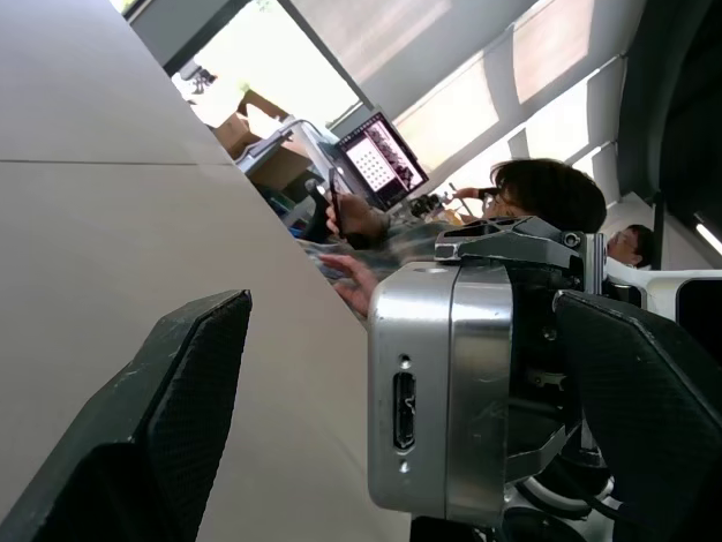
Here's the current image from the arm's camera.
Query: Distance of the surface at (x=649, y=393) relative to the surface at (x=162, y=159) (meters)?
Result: 0.435 meters
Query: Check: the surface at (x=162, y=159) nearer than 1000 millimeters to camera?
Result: yes
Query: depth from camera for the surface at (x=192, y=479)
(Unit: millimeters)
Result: 68 millimeters
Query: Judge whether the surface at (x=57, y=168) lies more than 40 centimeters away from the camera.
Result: no
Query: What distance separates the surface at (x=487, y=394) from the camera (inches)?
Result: 3.7 inches
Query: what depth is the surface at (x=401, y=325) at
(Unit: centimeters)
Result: 9.7 centimeters
